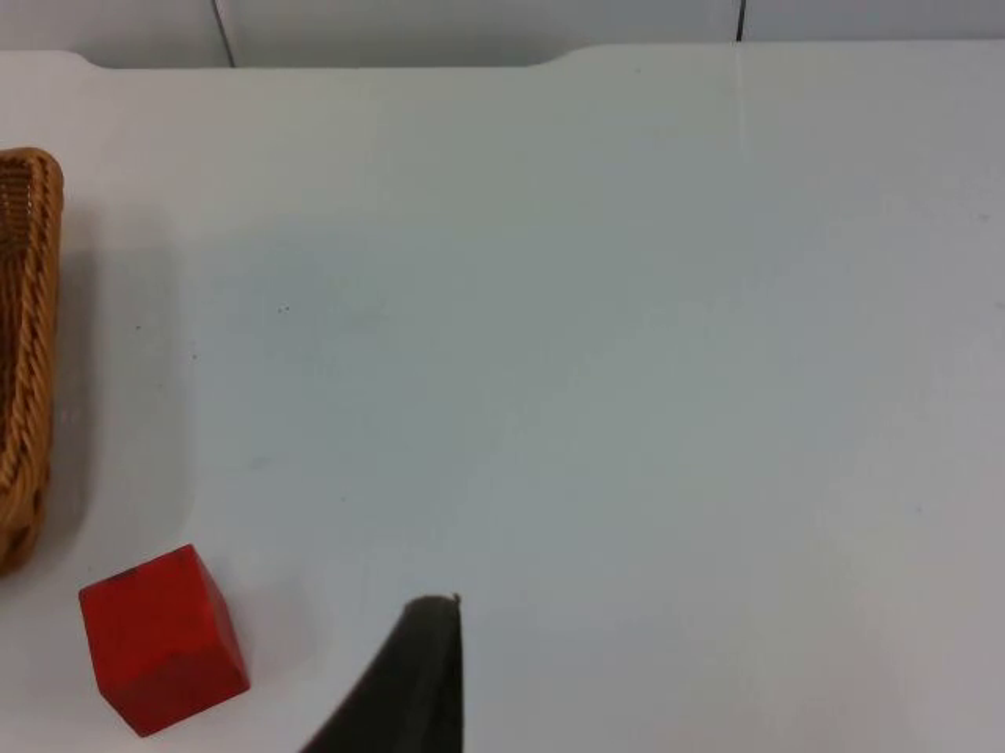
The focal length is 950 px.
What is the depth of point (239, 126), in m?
0.70
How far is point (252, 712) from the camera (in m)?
0.41
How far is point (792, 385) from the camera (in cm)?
51.0
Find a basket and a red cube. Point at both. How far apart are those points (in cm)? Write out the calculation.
Basket: at (29, 173), depth ≈ 57.9 cm
Red cube: at (165, 654), depth ≈ 38.0 cm
Difference in the image plane ≈ 28.1 cm
Depth difference = 57.9 - 38.0 = 19.9 cm
Total distance = √(difference in the image plane² + depth difference²) = √(28.1² + 19.9²) = 34.4 cm
